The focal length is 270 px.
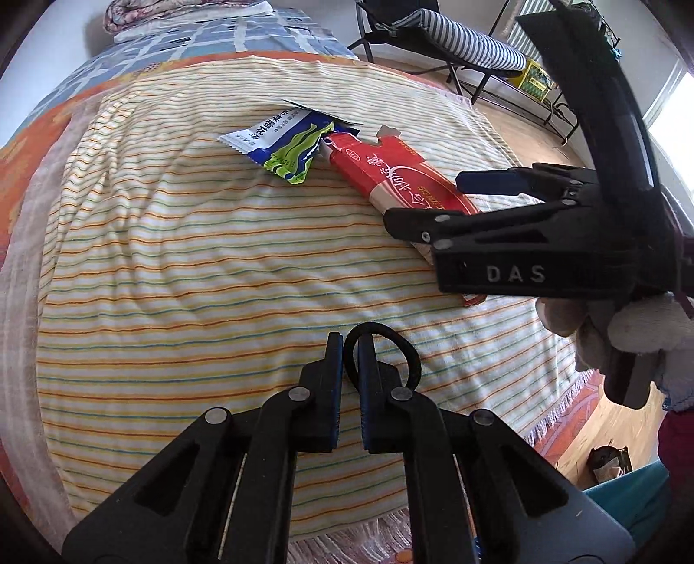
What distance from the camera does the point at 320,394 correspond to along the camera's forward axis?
0.254 feet

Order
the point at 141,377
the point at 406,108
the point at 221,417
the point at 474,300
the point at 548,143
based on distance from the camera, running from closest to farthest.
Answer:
the point at 221,417 < the point at 141,377 < the point at 474,300 < the point at 406,108 < the point at 548,143

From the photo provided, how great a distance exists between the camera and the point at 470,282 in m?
0.088

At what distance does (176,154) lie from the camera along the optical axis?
0.156 metres

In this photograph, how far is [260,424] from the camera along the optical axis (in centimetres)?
6.1

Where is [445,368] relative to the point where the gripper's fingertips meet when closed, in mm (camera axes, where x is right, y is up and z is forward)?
(55, -19, 6)

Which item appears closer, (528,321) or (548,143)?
(528,321)

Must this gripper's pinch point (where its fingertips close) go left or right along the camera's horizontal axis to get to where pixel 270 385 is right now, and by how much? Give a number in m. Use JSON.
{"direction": "left", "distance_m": 0.035}

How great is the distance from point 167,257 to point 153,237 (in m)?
0.018

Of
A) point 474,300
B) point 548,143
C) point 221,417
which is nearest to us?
point 221,417

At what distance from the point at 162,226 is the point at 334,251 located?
107 mm

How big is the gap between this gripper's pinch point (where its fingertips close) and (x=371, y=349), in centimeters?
3.0

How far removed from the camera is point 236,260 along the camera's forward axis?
135mm

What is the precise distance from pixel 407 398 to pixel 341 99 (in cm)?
28.6

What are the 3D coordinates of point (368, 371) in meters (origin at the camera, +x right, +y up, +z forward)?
(0.007, -0.034, 0.089)

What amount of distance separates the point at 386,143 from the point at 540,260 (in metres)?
0.155

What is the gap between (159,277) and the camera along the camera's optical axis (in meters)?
0.118

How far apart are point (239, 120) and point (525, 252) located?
0.229m

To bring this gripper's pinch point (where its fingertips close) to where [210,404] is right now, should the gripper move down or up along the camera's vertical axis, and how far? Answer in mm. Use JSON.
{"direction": "down", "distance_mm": 25}

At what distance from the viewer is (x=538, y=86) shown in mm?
1193

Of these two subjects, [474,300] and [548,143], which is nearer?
[474,300]

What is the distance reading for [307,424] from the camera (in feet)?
0.215

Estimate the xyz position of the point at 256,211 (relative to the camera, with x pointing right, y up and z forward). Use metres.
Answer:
(-0.055, 0.037, 0.152)

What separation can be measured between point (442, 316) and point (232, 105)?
0.252 meters

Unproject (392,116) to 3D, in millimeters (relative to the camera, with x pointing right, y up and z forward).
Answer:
(49, 174, 257)

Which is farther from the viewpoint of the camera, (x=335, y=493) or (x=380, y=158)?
(x=380, y=158)

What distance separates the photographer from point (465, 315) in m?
0.158
